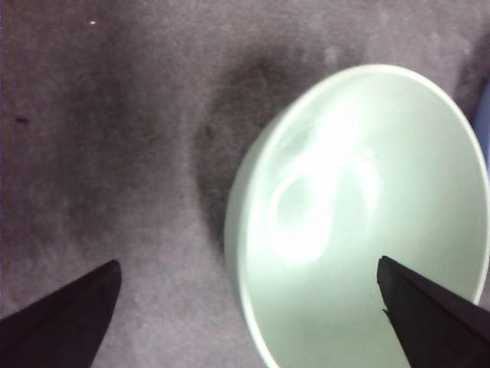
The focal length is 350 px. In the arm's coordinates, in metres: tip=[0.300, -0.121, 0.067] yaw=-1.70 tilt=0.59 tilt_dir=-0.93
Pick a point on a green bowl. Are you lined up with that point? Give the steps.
Green bowl: at (368, 170)
Where the gripper would land: (209, 250)
Gap right in the picture ~ 0.089 m
Gap up in the picture ~ 0.040 m
Picture right, in the arm's axes = (cos(yaw), sin(yaw)) = (cos(-1.70), sin(-1.70)) = (-0.129, -0.992)
Picture up, in the arm's axes = (-sin(yaw), cos(yaw)) = (0.992, -0.129)
Move = gap right * picture right + gap up * picture up = 0.089 * (-0.129, -0.992) + 0.040 * (0.992, -0.129) = (0.028, -0.093) m
Target = tip + move = (0.300, -0.121) + (0.028, -0.093) = (0.328, -0.214) m
Length of the move = sqrt(0.028**2 + (-0.093)**2) = 0.097 m
Lined up (within 0.02 m)? 0.097 >= 0.02, so no
